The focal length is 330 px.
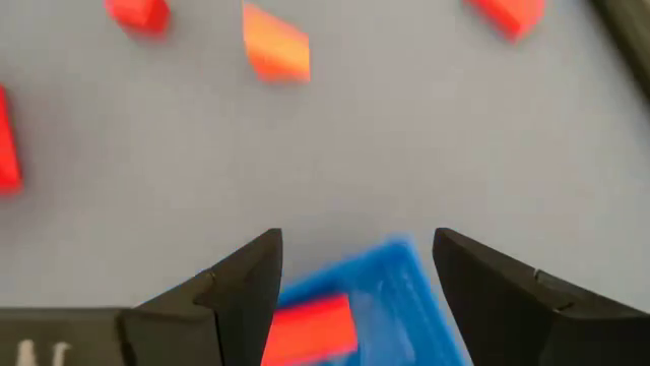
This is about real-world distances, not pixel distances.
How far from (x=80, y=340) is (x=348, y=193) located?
0.210 metres

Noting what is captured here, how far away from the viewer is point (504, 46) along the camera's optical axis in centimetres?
26.1

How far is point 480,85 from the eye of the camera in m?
0.255

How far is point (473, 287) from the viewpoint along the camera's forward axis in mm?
81

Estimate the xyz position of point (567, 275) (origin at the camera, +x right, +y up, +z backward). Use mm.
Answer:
(172, -64, -232)

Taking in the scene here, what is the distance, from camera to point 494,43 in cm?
26.2

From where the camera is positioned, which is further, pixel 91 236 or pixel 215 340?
pixel 91 236

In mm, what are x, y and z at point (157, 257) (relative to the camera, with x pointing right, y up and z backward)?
(-119, -52, -232)

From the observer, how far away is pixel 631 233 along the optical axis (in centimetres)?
23.7

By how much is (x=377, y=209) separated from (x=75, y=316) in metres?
0.214

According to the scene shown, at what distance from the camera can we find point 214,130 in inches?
9.77

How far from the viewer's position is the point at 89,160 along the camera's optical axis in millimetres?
244

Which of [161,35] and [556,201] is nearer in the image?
[556,201]

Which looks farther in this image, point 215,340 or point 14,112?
point 14,112

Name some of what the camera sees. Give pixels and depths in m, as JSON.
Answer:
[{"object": "red block", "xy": [309, 327], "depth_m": 0.191}]

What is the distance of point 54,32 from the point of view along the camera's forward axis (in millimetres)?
261

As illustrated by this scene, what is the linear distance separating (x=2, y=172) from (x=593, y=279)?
0.413m

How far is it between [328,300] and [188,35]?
9.03 inches
